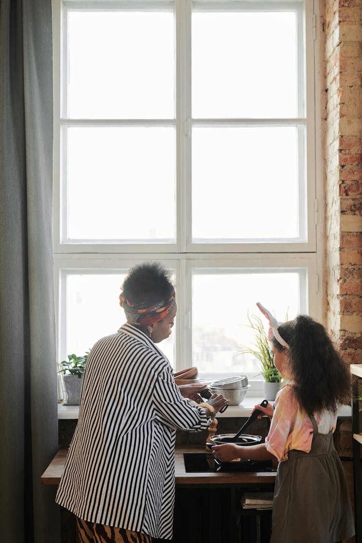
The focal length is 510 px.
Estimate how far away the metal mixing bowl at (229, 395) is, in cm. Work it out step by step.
Edges: (209, 387), (248, 387)
Real span ≈ 18.3 cm
Span in the image = 248 - 209 = 39 px
Depth = focal length × real span / span in the image = 510 × 18.3 / 39 = 239.3 cm
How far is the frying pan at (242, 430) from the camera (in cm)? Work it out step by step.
Edges: (206, 445), (268, 402)
Real span ≈ 31.5 cm
Span in the image = √((268 - 206)² + (445 - 402)²) = 75 px
Depth = focal length × real span / span in the image = 510 × 31.5 / 75 = 214.2 cm
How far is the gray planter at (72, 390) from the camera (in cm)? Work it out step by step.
Edges: (73, 374), (71, 405)
Real span ≈ 15.0 cm
Span in the image = √((73 - 71)² + (405 - 374)²) = 31 px
Depth = focal length × real span / span in the image = 510 × 15.0 / 31 = 246.8 cm
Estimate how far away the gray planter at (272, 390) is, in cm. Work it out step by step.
Edges: (272, 382), (272, 401)
Real span ≈ 9.2 cm
Span in the image = 401 - 382 = 19 px
Depth = focal length × real span / span in the image = 510 × 9.2 / 19 = 246.9 cm
